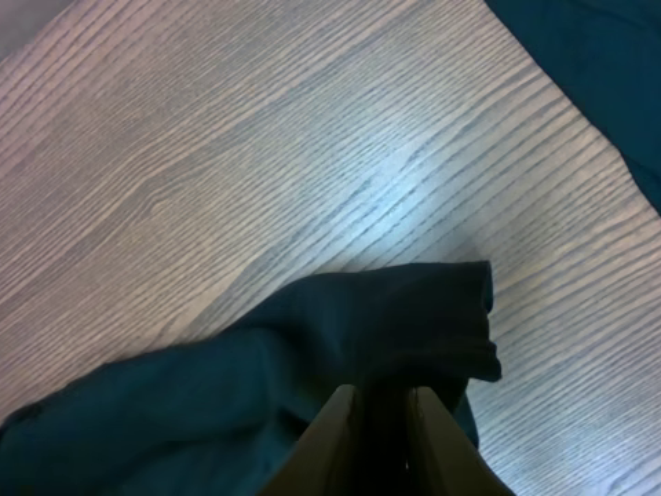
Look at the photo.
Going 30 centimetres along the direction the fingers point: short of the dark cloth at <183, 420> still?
No
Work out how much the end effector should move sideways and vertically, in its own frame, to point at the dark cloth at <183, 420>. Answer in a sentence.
The in-plane displacement from the gripper axis to the dark cloth at <183, 420> amounts to 6.1 inches left and 7.6 inches down.
